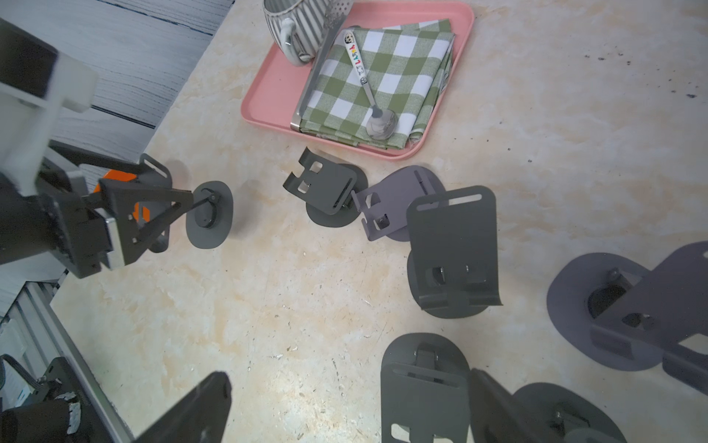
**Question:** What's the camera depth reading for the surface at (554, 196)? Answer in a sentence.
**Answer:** I'd say 9.4 in.

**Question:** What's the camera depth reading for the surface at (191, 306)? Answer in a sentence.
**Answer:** I'd say 13.6 in.

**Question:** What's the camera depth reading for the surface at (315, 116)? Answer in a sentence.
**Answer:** I'd say 13.2 in.

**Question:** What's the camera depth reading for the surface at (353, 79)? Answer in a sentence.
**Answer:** I'd say 13.2 in.

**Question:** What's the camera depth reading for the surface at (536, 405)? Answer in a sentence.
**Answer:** I'd say 8.0 in.

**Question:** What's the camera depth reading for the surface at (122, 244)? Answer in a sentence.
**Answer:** I'd say 7.4 in.

